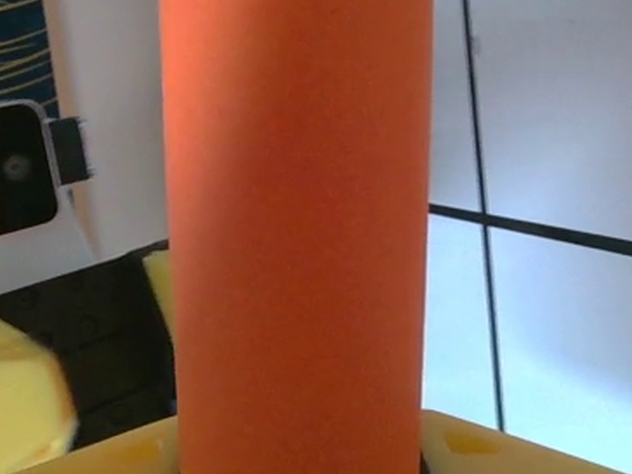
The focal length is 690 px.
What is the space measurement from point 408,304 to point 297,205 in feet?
0.049

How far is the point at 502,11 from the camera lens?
0.198 metres

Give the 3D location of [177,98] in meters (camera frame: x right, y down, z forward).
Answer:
(-0.013, -0.013, 0.063)

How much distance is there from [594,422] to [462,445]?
0.136 m

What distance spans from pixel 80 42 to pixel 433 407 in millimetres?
555

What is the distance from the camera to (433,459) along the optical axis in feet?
0.252

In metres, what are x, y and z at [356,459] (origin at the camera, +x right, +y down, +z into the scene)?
(0.004, 0.021, 0.066)

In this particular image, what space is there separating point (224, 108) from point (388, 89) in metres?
0.014

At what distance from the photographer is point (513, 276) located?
0.721 ft

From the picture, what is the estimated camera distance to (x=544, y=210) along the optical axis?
0.200 metres

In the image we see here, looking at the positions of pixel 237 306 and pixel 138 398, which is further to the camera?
pixel 138 398

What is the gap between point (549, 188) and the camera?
196 mm

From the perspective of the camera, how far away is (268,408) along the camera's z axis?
64 mm

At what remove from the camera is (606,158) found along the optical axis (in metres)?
0.174

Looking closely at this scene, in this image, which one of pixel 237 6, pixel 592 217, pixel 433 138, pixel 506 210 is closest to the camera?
pixel 237 6

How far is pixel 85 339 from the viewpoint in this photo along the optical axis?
0.216 meters

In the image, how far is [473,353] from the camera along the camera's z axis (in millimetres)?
251

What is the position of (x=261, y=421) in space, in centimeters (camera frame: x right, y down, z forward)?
(-0.5, 1.7, 6.5)

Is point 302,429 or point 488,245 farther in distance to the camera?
point 488,245

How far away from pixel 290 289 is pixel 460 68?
0.179m

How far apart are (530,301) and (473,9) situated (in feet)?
0.301

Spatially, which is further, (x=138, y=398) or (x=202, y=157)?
(x=138, y=398)

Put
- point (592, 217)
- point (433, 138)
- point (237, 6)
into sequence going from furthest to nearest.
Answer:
1. point (433, 138)
2. point (592, 217)
3. point (237, 6)
